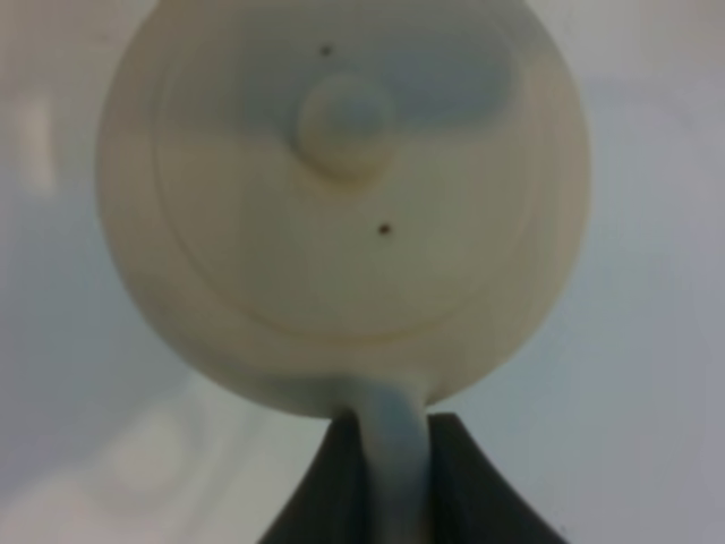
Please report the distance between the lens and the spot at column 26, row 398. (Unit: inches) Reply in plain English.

About 7.8 in.

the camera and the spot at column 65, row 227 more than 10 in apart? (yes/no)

No

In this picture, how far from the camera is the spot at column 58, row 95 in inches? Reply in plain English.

That's 7.4 in.

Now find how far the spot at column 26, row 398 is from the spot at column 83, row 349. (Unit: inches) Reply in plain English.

0.8 in

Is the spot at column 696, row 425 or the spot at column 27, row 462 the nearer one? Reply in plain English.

The spot at column 27, row 462, I think.

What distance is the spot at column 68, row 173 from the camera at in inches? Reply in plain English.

The camera is 7.7 in from the spot at column 68, row 173.

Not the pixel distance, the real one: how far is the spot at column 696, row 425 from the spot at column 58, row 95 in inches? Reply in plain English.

The distance is about 10.7 in.

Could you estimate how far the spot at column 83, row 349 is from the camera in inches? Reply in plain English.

It's about 8.3 in away.

